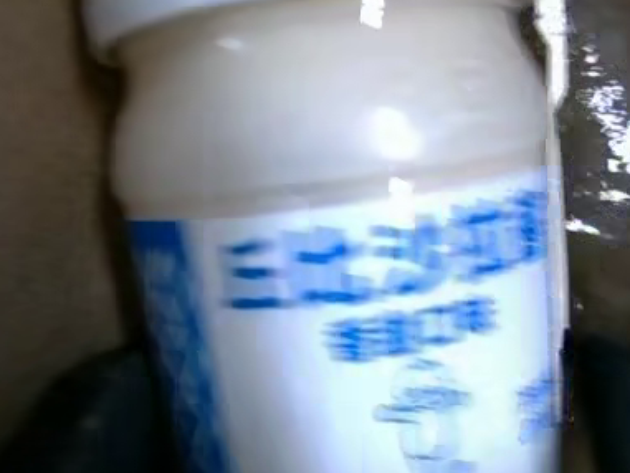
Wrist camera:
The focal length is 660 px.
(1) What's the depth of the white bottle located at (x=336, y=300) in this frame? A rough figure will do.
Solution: 7 cm
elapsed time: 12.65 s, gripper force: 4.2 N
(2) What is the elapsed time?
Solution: The elapsed time is 12.65 s.
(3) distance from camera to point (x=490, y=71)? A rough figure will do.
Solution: 7 cm
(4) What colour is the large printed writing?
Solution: The large writing is blue.
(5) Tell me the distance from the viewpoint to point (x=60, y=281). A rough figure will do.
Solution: 9 cm
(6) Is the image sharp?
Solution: No, it's blurry.
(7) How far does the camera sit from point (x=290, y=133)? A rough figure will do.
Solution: 7 cm
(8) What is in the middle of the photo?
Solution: It is a jar or bottle with a printed label.
